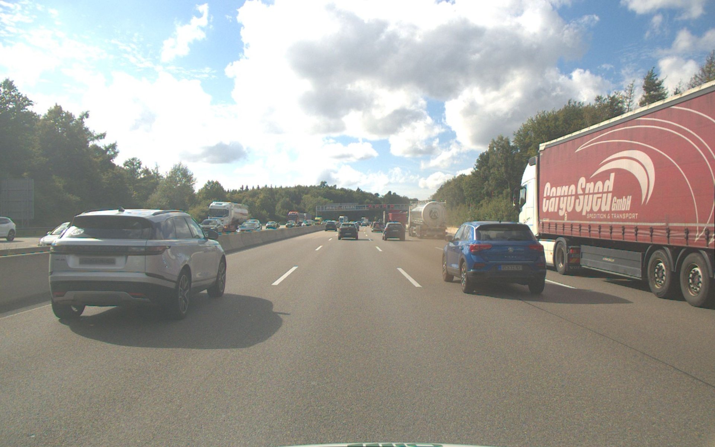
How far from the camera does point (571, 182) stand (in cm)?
1782

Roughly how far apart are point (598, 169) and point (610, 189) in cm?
90

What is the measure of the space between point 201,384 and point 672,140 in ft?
34.8

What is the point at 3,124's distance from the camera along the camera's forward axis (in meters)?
67.6

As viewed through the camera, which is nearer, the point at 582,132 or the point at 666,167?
the point at 666,167

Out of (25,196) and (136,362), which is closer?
(136,362)

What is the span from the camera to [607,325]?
904cm

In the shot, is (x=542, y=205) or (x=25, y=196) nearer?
(x=542, y=205)

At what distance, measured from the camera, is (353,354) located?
699cm

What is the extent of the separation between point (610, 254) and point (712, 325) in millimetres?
6235

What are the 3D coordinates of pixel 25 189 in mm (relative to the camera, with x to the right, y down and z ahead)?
(-32561, -2779, 57952)

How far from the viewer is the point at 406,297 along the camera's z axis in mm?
12490

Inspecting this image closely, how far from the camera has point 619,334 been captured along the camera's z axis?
8.40 metres

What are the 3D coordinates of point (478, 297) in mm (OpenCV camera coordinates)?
(2301, 1483, 12033)

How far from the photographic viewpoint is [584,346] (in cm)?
753

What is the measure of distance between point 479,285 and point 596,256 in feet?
21.1

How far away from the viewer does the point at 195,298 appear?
34.2 ft

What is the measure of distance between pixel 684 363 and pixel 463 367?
99.2 inches

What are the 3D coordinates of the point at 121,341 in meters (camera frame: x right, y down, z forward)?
(-3.05, 1.46, 7.59)

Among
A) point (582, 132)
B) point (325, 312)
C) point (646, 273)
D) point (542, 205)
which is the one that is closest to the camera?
point (325, 312)

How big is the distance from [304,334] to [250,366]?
1.83 m

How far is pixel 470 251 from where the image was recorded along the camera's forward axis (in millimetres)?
13054

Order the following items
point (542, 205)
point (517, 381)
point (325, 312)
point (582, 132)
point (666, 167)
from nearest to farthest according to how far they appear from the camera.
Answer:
point (517, 381), point (325, 312), point (666, 167), point (582, 132), point (542, 205)
